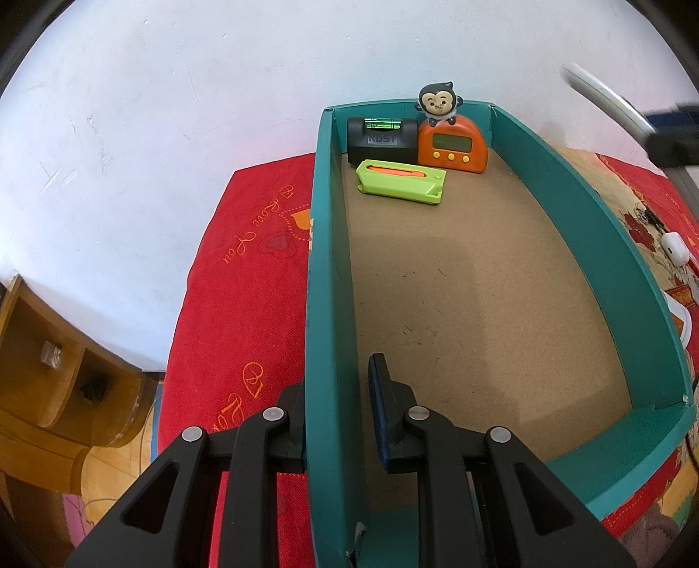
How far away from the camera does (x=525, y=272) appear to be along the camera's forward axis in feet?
0.448

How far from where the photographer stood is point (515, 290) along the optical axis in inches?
5.19

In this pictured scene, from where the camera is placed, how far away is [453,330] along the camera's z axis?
130 mm

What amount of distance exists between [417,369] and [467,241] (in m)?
0.088

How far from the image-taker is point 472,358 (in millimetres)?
120

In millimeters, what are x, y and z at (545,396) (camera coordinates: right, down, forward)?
(95, 50, 97)

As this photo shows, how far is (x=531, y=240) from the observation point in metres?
0.149

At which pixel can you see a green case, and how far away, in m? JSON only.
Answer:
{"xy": [400, 181], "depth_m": 0.169}

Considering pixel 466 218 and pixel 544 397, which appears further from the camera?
pixel 466 218

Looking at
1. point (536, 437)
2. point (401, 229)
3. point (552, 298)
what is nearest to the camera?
point (536, 437)

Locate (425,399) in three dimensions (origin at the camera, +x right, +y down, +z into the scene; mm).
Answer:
(35, 50, 115)

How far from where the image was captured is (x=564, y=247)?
139mm

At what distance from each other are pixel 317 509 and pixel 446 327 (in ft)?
0.343

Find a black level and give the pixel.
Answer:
(380, 140)

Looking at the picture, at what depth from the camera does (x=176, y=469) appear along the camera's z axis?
0.048 meters

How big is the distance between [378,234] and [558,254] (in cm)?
12.5

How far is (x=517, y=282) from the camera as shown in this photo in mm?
135

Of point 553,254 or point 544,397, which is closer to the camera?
point 544,397

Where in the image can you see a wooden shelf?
(48, 372)

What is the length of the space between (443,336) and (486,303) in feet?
0.105

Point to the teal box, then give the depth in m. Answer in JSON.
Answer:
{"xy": [328, 306], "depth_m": 0.092}
